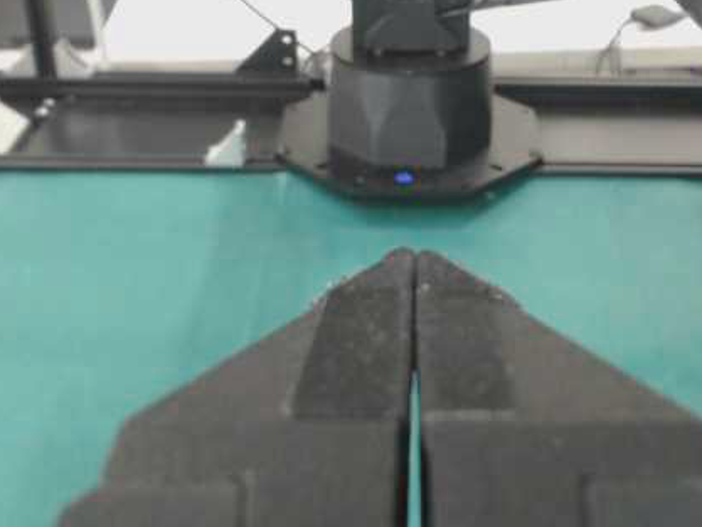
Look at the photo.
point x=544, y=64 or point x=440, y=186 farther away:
Point x=544, y=64
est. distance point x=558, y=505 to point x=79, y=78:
925 millimetres
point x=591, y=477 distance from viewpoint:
85 millimetres
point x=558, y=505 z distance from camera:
82 millimetres
